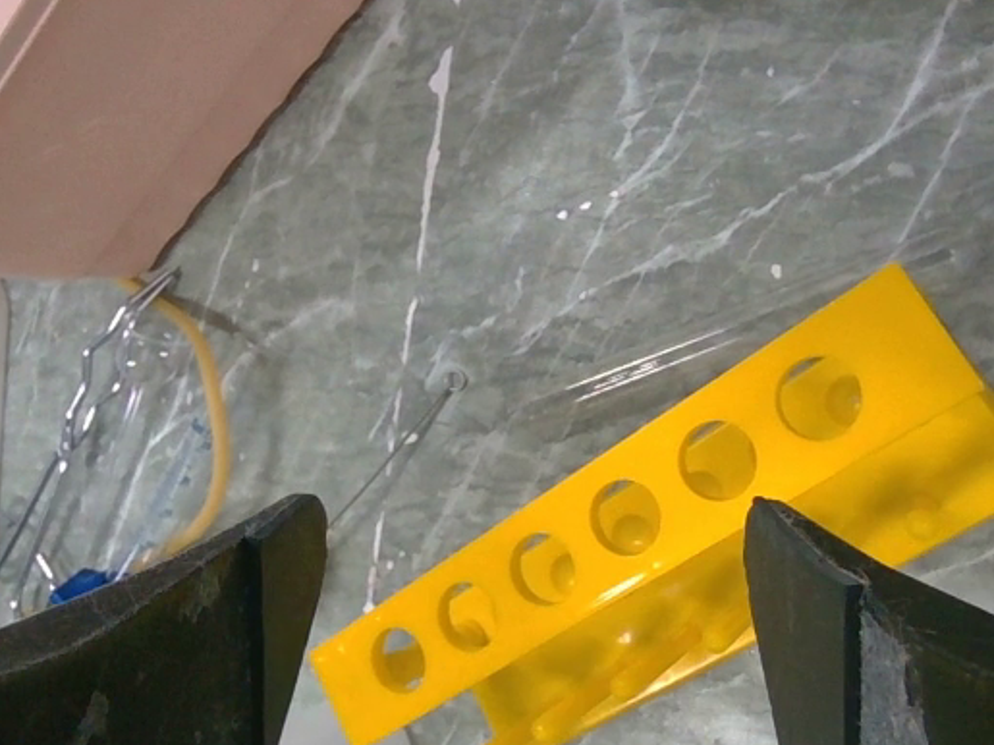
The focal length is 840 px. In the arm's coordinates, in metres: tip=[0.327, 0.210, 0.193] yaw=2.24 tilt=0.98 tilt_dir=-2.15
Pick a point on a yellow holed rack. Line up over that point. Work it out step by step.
Yellow holed rack: at (587, 607)
Going straight down, the gripper lands at: (690, 494)
Error right in the image ≈ -0.032 m
Error up in the image ≈ -0.033 m
Image right, in the arm's axes = (cos(yaw), sin(yaw)) = (cos(2.24), sin(2.24)) = (-0.620, 0.784)
Image up, in the arm's axes = (-sin(yaw), cos(yaw)) = (-0.784, -0.620)
Move = error right × image right + error up × image up = -0.032 × (-0.620, 0.784) + (-0.033) × (-0.784, -0.620) = (0.046, -0.005) m
Target = tip + move = (0.327, 0.210) + (0.046, -0.005) = (0.373, 0.205) m
Length of the move = √(0.046² + (-0.005)²) = 0.046 m
Lined up before the move (within 0.02 m)? 0.046 ≥ 0.02, so no
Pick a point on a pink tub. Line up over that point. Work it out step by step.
Pink tub: at (0, 109)
Going straight down, the gripper lands at: (690, 494)
Error right in the image ≈ -0.248 m
Error up in the image ≈ 0.139 m
Image right, in the arm's axes = (cos(yaw), sin(yaw)) = (cos(2.24), sin(2.24)) = (-0.620, 0.784)
Image up, in the arm's axes = (-sin(yaw), cos(yaw)) = (-0.784, -0.620)
Move = error right × image right + error up × image up = -0.248 × (-0.620, 0.784) + 0.139 × (-0.784, -0.620) = (0.045, -0.281) m
Target = tip + move = (0.327, 0.210) + (0.045, -0.281) = (0.372, -0.071) m
Length of the move = √(0.045² + (-0.281)²) = 0.285 m
Lined up before the move (within 0.02 m)? 0.285 ≥ 0.02, so no
